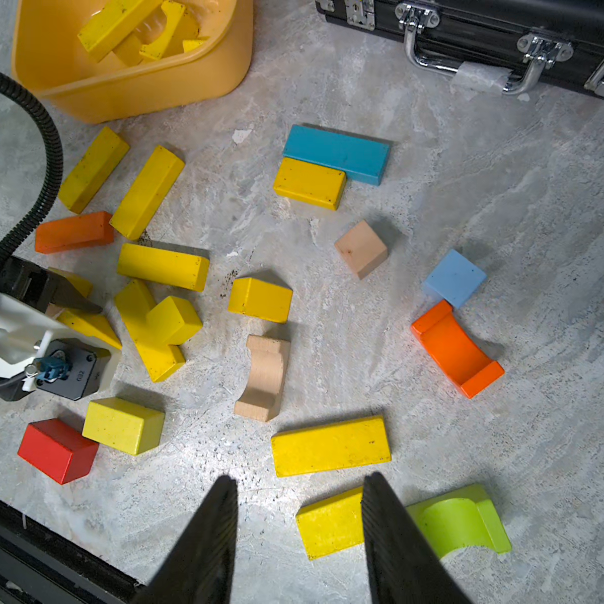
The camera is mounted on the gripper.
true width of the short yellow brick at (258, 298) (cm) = 2.9
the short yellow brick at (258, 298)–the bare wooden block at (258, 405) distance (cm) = 8.1
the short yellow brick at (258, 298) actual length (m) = 0.052
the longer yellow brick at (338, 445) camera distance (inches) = 10.3
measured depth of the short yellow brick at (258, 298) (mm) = 286
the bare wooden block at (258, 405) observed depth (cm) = 26.9
